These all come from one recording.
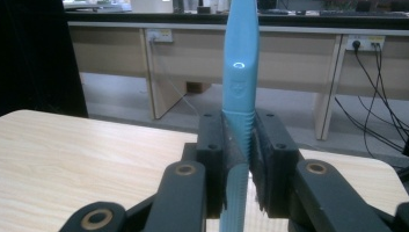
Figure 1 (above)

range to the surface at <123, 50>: 1.73 meters
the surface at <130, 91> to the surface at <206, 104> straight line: 0.84 meters
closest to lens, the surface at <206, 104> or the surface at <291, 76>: the surface at <291, 76>
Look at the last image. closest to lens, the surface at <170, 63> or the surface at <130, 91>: the surface at <170, 63>
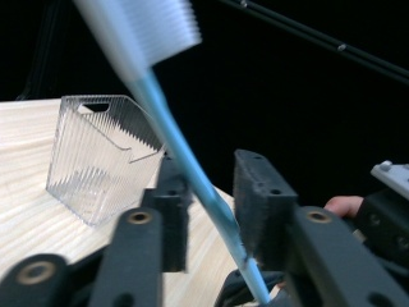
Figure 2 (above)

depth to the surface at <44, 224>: 0.27 meters
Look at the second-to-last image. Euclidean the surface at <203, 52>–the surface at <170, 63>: 0.24 meters
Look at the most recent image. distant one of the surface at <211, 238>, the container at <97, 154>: the surface at <211, 238>
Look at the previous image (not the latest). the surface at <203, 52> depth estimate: 1.58 meters
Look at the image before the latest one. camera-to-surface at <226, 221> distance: 0.11 meters
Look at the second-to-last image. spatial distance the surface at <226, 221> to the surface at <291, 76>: 1.50 meters
